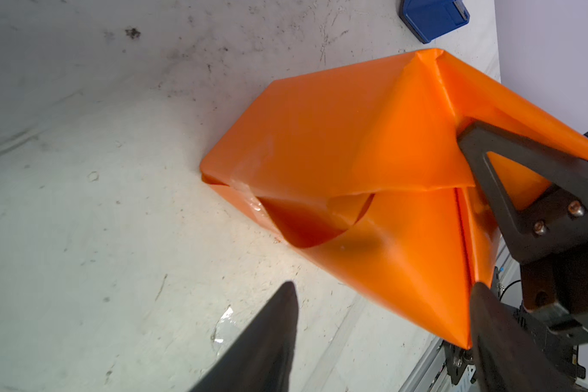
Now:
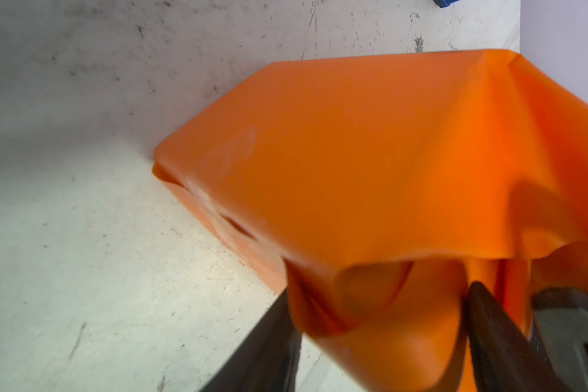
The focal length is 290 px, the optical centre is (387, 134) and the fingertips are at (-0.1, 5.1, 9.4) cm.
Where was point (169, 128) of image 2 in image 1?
[224, 135]
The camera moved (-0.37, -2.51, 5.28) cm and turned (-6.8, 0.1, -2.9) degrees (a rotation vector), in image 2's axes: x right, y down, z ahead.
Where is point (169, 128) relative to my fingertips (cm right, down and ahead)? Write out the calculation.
In image 1: (224, 135)
Lens distortion: small
With the camera's turn undone = (224, 135) rotated by (6.8, -0.1, 2.9) degrees = (223, 92)
Disparity in x = 223 − 169 = 54 px
Pixels from centre = 223 − 387 = -164 px
Depth = (focal length × move right − pixels from centre × move ahead) / disparity = (290 × (-0.37) − (-164) × 5.28) / 54 = (-107.3 − (-865.92)) / 54 = 758.62 / 54 = 14.0 cm
Right of the camera = (x − centre x) × depth / focal length = (169 − 387) × 14.0 / 290 = -10.5 cm
Down from the camera = (y − centre y) × depth / focal length = (128 − 134) × 14.0 / 290 = -0.3 cm
From the fingertips = (right, down, depth) − fingertips = (-10.5, -0.3, 14.0) − (-0.1, 5.1, 9.4) = (-10.4, -5.4, 4.6) cm
Would closing now pinch that exact spot? no
